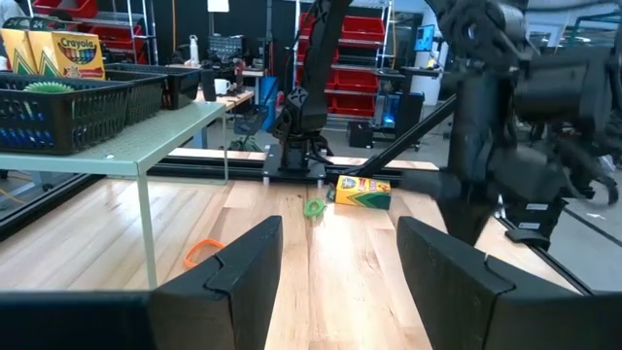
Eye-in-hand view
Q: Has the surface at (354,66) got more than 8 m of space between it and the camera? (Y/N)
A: N
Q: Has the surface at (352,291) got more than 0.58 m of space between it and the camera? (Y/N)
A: N
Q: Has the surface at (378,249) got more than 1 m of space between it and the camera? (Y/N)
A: N
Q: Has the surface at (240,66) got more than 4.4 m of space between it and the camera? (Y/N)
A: N
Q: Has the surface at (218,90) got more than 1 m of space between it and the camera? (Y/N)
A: Y
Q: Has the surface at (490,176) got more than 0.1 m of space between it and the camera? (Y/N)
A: Y
